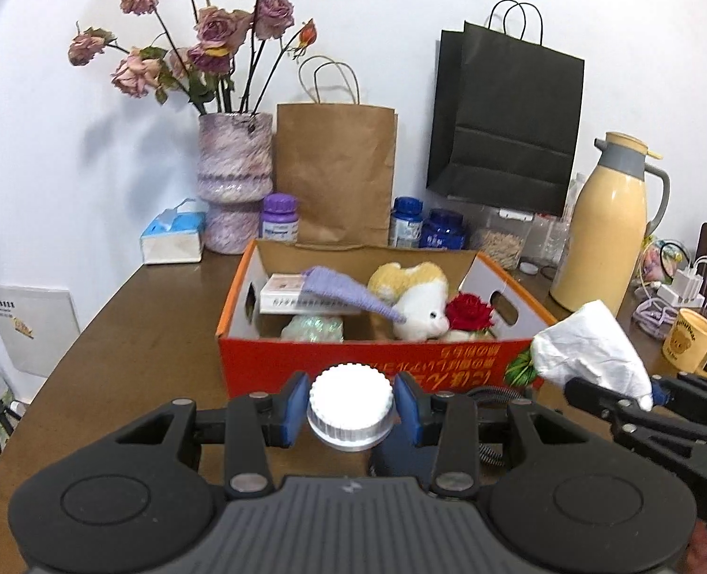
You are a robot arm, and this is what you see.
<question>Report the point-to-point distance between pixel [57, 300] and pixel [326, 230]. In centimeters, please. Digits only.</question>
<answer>75.3</answer>
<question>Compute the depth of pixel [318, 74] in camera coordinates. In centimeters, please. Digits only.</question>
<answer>55.7</answer>
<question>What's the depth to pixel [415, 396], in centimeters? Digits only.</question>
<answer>11.5</answer>
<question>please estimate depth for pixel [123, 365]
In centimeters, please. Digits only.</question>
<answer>30.1</answer>
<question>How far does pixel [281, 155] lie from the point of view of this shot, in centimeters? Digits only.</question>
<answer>57.6</answer>
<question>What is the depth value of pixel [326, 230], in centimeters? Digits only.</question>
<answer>61.2</answer>
